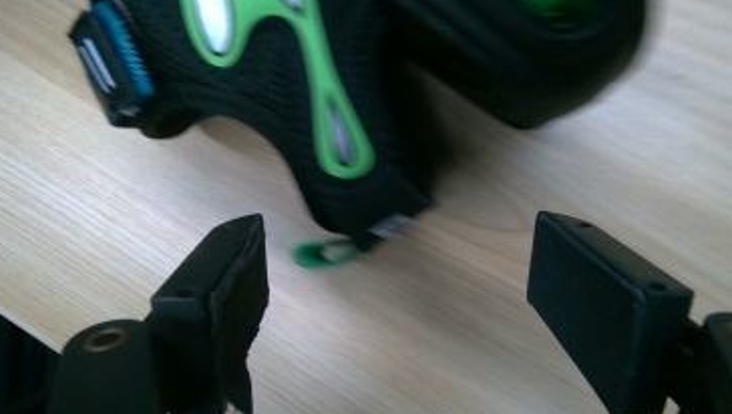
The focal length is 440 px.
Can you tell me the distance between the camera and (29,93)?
159mm

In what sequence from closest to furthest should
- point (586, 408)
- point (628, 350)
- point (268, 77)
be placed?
point (628, 350) → point (268, 77) → point (586, 408)

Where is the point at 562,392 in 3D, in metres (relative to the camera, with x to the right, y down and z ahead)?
(0.062, 0.059, 0.137)

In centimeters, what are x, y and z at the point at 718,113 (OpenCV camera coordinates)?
(11.1, -2.9, 13.7)

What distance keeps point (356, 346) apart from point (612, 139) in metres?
0.106

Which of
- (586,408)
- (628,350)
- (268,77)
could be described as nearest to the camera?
(628,350)

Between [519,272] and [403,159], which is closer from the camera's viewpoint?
[403,159]

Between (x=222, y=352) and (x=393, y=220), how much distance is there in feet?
0.166

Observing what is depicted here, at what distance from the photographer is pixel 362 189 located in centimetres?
9.6

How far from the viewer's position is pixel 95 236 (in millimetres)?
153

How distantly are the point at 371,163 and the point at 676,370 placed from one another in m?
0.064

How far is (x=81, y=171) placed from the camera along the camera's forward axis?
0.508 feet

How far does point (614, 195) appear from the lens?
139 mm

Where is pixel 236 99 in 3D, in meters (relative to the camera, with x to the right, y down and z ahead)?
(-0.028, -0.023, 0.093)

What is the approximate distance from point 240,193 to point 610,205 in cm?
12.1

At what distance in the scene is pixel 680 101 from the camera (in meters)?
0.138

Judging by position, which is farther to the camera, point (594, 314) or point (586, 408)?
point (586, 408)

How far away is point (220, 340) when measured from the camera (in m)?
0.067

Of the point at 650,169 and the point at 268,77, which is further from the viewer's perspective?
the point at 650,169

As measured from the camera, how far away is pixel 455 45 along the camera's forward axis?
3.34 inches

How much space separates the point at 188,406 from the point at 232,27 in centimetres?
7.0

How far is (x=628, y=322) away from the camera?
67mm

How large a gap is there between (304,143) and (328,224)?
0.068 ft
